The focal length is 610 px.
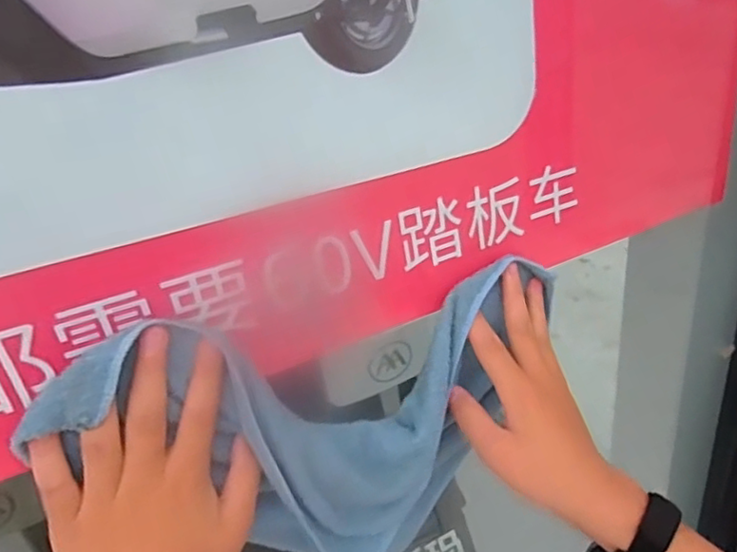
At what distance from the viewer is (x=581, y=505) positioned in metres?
0.39

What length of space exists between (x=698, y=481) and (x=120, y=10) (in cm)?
88.6

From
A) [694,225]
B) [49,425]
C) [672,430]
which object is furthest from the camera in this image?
[672,430]

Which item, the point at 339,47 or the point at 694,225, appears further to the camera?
the point at 694,225

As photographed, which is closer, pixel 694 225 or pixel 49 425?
pixel 49 425

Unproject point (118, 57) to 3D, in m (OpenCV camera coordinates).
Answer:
(-0.118, -0.108, 0.325)

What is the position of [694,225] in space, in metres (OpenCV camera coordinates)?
(0.425, -0.066, 0.719)

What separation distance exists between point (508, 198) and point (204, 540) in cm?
30.3

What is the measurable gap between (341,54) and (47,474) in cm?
28.3

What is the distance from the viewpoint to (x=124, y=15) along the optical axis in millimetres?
317

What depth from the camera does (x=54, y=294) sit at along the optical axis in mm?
368

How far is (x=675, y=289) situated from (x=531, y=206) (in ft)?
1.48

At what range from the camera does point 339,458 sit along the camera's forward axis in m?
0.42

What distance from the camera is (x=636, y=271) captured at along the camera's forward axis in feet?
2.79

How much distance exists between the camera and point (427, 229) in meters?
0.44

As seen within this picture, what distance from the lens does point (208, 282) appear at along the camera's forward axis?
1.290 ft

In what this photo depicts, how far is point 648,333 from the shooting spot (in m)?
0.86

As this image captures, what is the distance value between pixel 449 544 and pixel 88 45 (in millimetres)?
1135

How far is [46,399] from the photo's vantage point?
35.5 cm

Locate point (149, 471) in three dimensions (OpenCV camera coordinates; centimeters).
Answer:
(-11.9, 11.2, 38.0)

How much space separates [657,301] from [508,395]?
522 millimetres

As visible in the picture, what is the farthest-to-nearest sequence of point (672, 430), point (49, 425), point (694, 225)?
point (672, 430), point (694, 225), point (49, 425)

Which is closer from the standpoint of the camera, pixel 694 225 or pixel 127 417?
pixel 127 417
